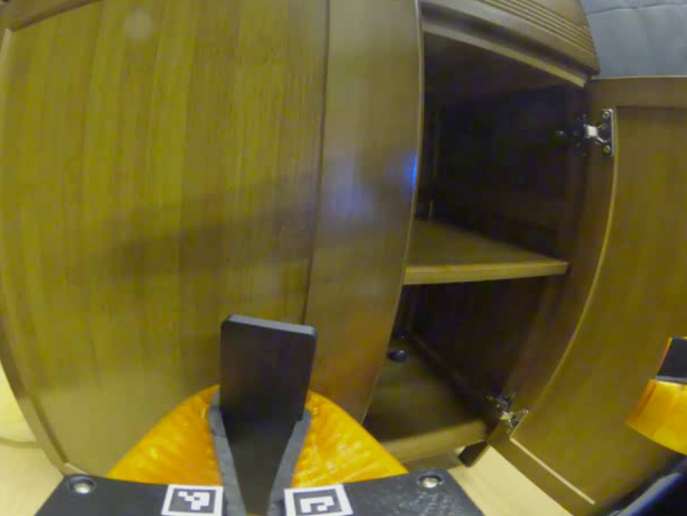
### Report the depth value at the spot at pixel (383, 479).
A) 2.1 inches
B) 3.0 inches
B

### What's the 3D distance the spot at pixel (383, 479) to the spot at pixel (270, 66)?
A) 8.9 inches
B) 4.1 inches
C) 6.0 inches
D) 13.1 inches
C

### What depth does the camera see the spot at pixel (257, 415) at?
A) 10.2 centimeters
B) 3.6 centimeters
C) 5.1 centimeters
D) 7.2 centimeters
A

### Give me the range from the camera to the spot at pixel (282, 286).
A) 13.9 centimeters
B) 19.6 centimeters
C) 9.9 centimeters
A

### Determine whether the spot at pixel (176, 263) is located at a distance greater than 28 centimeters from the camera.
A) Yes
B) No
B

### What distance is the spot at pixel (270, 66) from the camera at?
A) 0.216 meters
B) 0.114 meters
B

